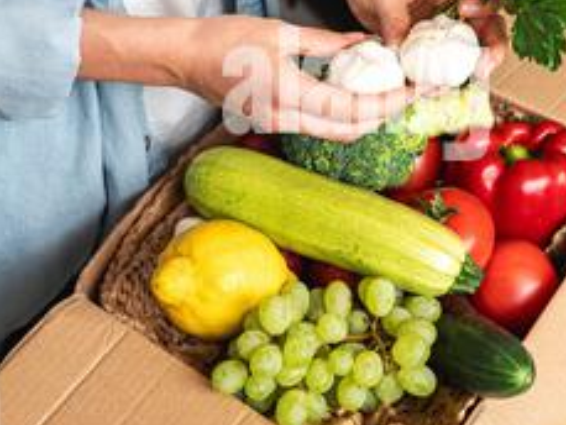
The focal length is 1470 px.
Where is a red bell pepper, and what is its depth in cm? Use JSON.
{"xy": [525, 179], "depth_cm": 101.8}
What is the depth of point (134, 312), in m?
0.926
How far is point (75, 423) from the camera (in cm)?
86.2
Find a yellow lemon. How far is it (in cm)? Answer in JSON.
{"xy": [216, 277], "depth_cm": 89.4}
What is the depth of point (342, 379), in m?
0.895
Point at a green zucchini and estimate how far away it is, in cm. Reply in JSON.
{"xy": [329, 221], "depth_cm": 94.6}
